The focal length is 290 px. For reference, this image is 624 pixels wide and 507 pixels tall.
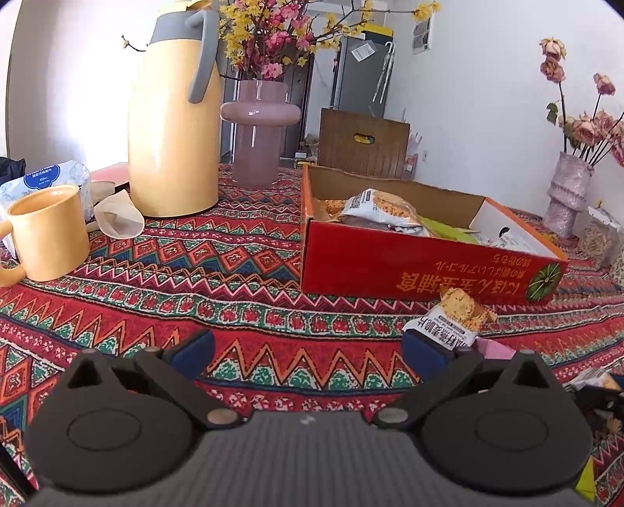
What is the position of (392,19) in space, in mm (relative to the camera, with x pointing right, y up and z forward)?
(957, 2736, 2368)

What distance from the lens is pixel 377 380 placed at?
18.2cm

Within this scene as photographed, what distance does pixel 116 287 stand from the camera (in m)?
0.224

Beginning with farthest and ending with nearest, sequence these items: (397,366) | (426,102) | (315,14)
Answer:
1. (315,14)
2. (426,102)
3. (397,366)

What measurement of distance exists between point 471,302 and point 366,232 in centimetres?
10.8

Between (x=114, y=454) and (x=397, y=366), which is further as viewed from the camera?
(x=397, y=366)

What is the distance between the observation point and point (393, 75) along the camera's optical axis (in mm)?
2480

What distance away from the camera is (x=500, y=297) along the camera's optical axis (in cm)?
26.8

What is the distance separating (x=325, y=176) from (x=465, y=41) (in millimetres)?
1677

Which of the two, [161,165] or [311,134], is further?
[311,134]

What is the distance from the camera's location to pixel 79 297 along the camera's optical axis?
202 millimetres

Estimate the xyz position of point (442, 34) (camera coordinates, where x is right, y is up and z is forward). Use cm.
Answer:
(93.8, 157.8, 142.5)

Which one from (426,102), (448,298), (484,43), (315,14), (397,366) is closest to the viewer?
(397,366)

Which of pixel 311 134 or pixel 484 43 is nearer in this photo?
pixel 484 43

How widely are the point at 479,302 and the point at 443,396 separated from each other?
0.828 ft

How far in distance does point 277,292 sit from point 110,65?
2.960 meters

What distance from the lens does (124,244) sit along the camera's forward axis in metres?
0.291

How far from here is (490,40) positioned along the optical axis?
3.142 ft

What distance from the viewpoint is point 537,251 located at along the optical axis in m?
0.305

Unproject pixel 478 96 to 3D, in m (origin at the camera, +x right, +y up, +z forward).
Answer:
(0.904, 0.869, 1.182)

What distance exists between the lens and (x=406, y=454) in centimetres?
4.5

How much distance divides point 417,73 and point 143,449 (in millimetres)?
2607

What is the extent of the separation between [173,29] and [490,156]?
1.392 metres
